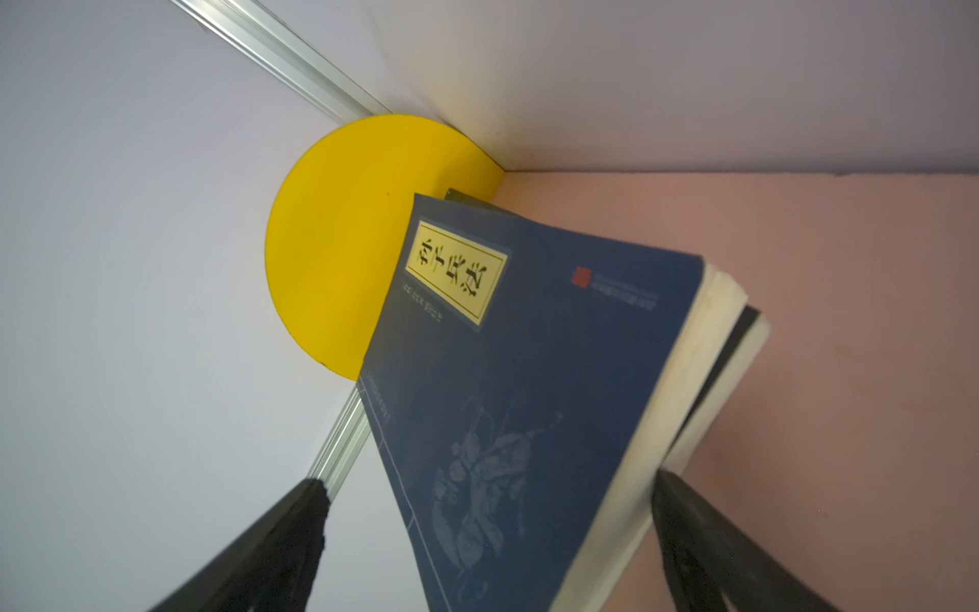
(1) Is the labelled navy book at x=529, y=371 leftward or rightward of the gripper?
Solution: right
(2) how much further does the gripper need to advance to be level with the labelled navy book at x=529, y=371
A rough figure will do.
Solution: ~0.03 metres
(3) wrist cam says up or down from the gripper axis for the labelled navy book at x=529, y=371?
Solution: up
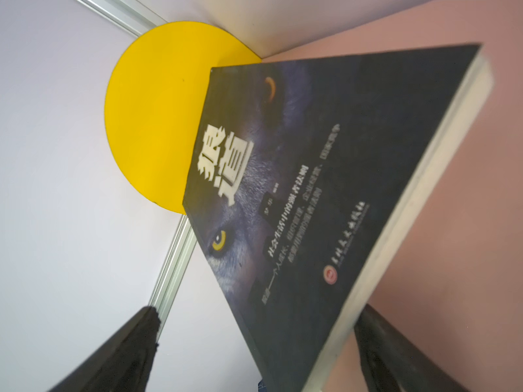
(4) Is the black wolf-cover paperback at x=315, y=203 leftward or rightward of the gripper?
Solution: right
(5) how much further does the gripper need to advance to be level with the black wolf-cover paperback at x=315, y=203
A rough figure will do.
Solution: ~0.02 metres
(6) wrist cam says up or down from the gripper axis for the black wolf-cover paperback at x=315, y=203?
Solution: up
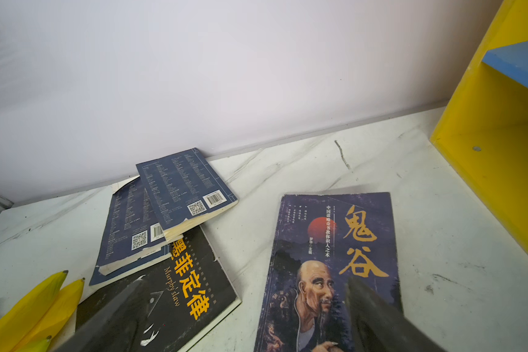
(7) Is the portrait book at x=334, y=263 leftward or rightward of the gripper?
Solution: right
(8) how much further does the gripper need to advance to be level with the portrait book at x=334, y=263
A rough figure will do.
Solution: ~0.12 metres
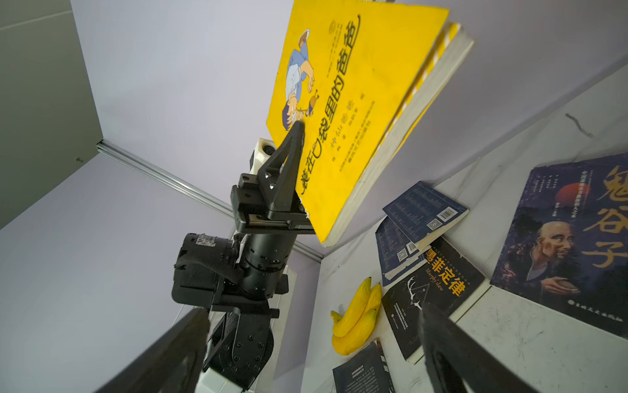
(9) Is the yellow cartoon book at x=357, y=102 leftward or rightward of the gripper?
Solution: right
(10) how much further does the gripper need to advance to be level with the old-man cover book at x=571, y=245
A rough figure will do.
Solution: ~0.17 metres
